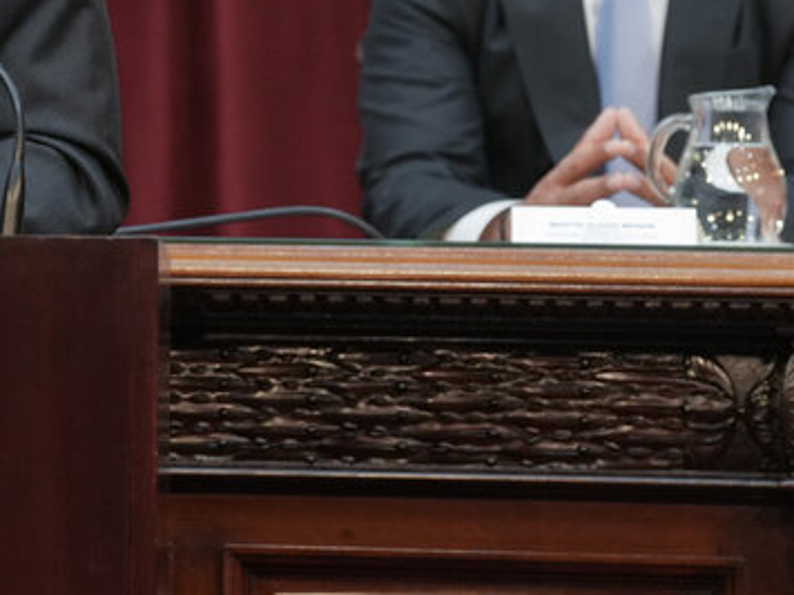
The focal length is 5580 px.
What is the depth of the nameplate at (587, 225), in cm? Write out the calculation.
Edge pixels: (498, 225), (700, 225)
Actual size ≈ 18.9 cm
Size in pixels = 700 - 498 = 202 px
Depth = focal length × actual size / size in pixels = 5580 × 18.9 / 202 = 522.1 cm
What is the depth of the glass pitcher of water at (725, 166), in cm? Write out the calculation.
Edge pixels: (717, 91), (717, 244)
Actual size ≈ 15.5 cm
Size in pixels = 244 - 91 = 153 px
Depth = focal length × actual size / size in pixels = 5580 × 15.5 / 153 = 565.3 cm
